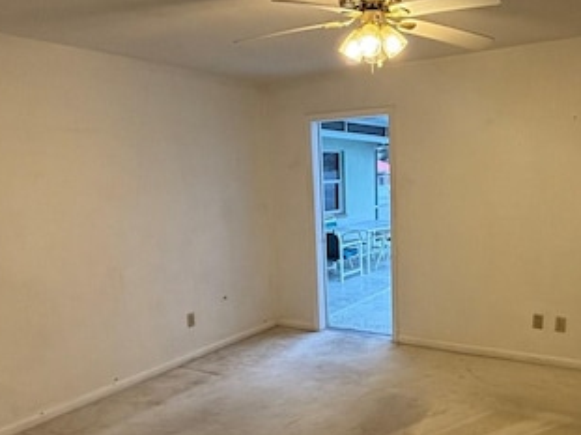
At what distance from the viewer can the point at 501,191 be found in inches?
154

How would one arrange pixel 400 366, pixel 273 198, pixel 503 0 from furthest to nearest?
1. pixel 273 198
2. pixel 400 366
3. pixel 503 0

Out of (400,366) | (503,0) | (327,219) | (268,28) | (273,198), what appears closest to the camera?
(503,0)

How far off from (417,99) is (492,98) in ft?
1.95

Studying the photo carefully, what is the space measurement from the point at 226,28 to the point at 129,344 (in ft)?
7.52

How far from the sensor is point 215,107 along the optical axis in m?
4.70

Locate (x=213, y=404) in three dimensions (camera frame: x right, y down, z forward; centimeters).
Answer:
(-49, 125, 354)

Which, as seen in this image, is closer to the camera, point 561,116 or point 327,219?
point 561,116

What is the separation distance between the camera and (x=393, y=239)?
4.44 meters

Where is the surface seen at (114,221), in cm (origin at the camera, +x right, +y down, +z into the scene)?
(-119, 5, 395)

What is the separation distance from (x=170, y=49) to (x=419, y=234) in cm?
228

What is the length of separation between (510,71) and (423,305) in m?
1.94

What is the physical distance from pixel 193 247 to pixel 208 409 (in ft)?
4.81

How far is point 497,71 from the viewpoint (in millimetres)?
3853

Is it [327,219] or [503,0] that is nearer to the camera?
[503,0]

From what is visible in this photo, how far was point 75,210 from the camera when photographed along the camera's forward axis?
3.72 meters

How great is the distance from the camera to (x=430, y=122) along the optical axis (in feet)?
13.7

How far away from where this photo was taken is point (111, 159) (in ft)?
12.9

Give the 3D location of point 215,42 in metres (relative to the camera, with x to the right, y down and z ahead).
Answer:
(-0.44, -1.08, 3.55)

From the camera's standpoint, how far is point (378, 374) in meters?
3.83

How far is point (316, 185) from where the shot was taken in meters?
4.99

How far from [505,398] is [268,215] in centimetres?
283

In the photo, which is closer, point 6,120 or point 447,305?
point 6,120
